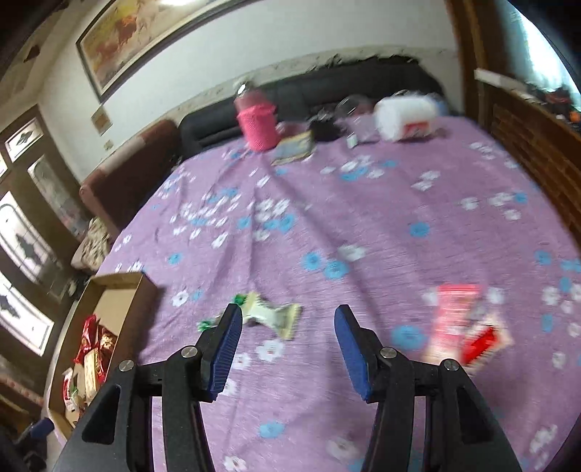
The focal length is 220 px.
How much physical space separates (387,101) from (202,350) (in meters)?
0.44

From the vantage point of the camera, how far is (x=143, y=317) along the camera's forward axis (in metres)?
0.25

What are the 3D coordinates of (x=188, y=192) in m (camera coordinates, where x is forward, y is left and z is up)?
(0.472, 0.230, 0.135)

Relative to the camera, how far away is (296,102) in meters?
1.12

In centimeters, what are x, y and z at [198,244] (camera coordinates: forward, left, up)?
(31.9, 13.5, 0.9)

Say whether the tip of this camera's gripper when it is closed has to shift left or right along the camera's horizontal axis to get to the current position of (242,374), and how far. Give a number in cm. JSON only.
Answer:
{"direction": "left", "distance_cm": 4.2}

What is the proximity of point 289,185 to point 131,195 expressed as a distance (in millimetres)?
1373

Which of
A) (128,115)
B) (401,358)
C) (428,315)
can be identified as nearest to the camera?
(401,358)

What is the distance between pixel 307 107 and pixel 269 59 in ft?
1.71

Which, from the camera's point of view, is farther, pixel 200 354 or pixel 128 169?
pixel 128 169

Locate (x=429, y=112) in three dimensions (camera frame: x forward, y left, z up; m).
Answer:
(0.290, -0.263, 0.257)

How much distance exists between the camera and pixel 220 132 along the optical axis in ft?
4.39

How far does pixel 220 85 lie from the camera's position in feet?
4.20

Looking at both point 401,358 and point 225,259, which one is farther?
point 225,259

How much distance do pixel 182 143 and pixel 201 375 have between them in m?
1.76

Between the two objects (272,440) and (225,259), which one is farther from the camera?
(225,259)

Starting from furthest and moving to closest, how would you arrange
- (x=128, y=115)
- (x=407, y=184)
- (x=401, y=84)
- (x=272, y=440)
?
(x=128, y=115)
(x=401, y=84)
(x=407, y=184)
(x=272, y=440)

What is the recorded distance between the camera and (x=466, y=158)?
0.27m

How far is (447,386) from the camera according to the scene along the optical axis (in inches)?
2.01

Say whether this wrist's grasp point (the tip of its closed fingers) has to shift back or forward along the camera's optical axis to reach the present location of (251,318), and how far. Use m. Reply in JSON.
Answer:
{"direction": "forward", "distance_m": 0.071}

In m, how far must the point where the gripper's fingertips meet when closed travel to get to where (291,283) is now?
0.10

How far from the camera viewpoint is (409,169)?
0.961 ft

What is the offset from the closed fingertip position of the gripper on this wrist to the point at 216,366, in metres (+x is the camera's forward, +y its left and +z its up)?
(-0.059, 0.027, -0.005)

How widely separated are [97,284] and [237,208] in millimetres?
329

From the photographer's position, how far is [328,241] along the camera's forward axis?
0.23 m

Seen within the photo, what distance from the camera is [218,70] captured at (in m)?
1.19

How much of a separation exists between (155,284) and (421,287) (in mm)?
333
